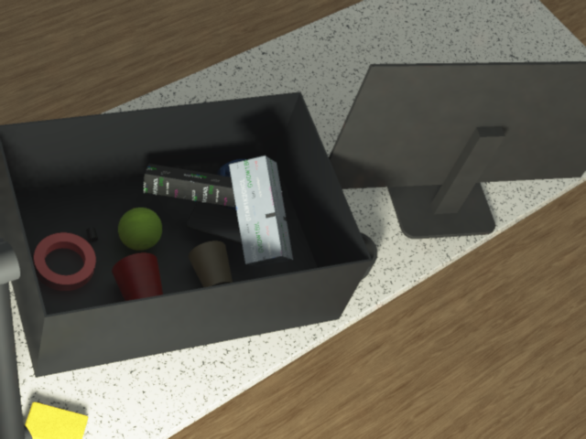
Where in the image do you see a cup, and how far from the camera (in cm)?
(138, 276), 220.2 cm

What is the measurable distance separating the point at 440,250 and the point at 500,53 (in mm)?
632

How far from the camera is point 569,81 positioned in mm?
2293

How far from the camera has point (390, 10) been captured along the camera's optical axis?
9.477 feet

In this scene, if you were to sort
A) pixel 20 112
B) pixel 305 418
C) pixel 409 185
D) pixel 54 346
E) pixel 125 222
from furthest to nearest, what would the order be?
pixel 20 112, pixel 305 418, pixel 409 185, pixel 125 222, pixel 54 346

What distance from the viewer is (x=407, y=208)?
8.346 ft

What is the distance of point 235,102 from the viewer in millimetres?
2324

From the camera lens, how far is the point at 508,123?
2367 mm

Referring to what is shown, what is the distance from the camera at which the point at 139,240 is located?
7.464 feet

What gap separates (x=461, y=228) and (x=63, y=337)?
0.924 meters

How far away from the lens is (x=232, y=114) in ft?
7.721

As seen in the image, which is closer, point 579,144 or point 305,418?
point 579,144

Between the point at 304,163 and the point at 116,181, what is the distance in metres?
0.379

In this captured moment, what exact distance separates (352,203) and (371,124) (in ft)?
0.989

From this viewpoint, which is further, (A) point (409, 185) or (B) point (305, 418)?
(B) point (305, 418)

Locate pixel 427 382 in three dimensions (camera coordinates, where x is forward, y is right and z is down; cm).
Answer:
(334.4, 37.4, 45.6)

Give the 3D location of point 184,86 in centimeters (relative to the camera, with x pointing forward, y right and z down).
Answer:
(259.6, -23.5, -28.8)

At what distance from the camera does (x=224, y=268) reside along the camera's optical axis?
2278 millimetres
